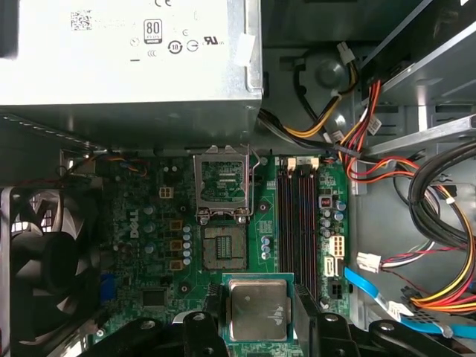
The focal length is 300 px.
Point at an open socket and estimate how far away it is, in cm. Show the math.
Location: (223, 247)
Opposite edges: (202, 246), (246, 246)
Apparent span = 246 − 202 = 44 px
Physical span ≈ 4.1 cm
Depth = focal length × physical span / apparent span = 300 × 4.1 / 44 = 28.0 cm
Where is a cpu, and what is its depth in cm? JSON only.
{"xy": [256, 312], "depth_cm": 15.3}
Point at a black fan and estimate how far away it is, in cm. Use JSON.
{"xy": [44, 260], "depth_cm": 16.4}
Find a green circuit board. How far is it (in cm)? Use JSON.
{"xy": [149, 245], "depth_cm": 26.9}
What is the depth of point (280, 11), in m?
0.230
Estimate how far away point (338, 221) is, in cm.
27.7
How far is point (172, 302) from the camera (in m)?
0.274
